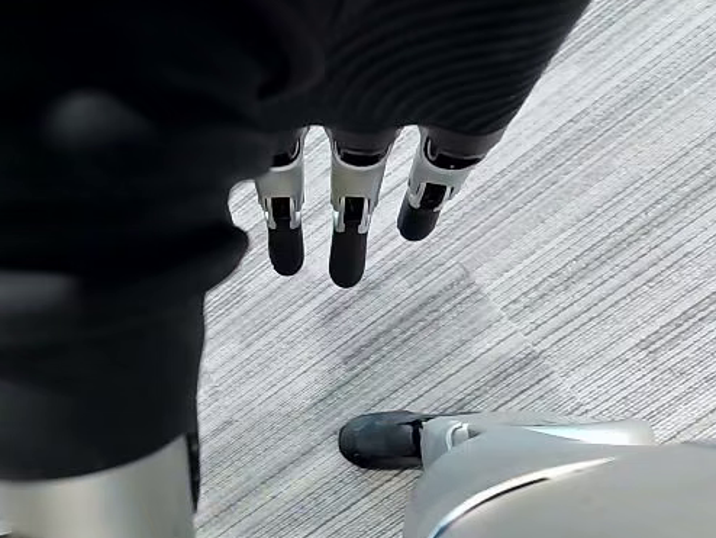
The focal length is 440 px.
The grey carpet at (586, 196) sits 57.6 cm from the camera.
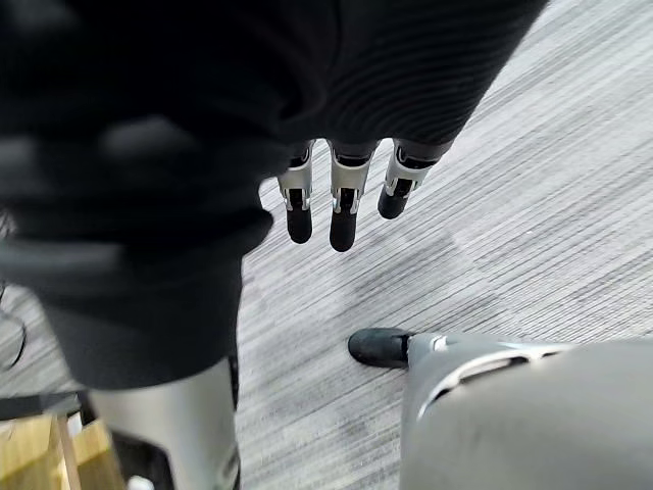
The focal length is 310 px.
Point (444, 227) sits 55.9 cm from the camera.
